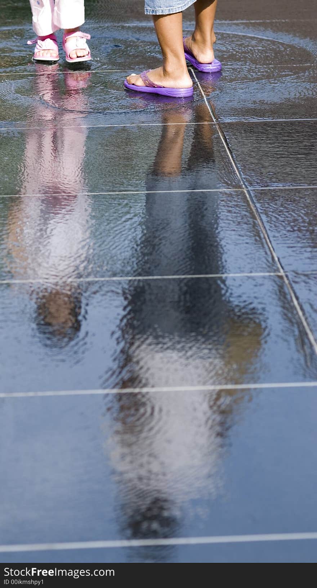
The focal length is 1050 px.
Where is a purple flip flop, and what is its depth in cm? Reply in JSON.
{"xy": [158, 88], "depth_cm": 319.7}
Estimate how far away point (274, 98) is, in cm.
312.5
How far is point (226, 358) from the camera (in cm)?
204.1
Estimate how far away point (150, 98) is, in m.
3.19
